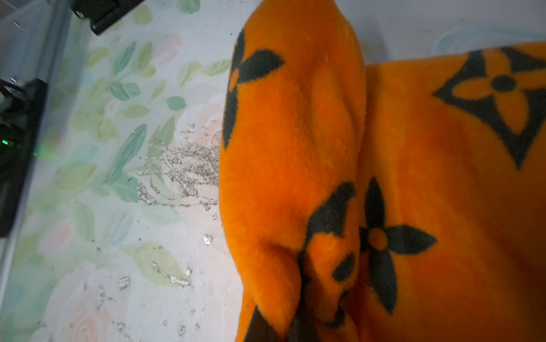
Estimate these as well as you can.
Prompt: Determine whether the point at (110,272) or the point at (315,277) is closer to the camera.
Response: the point at (315,277)

Prompt: What depth does the camera see the point at (68,258) at?
Response: 176 millimeters

Prompt: What distance is there between the point at (315,277) and the point at (434,23)?
Response: 188 millimeters

Prompt: Which of these two is further from the camera: the point at (487,26), the point at (470,110)?
Response: the point at (487,26)

Prompt: i need the depth for the point at (150,239)
Response: 158 millimeters

Prompt: What's the distance from my viewpoint to the point at (434,23)?
Response: 142 millimeters

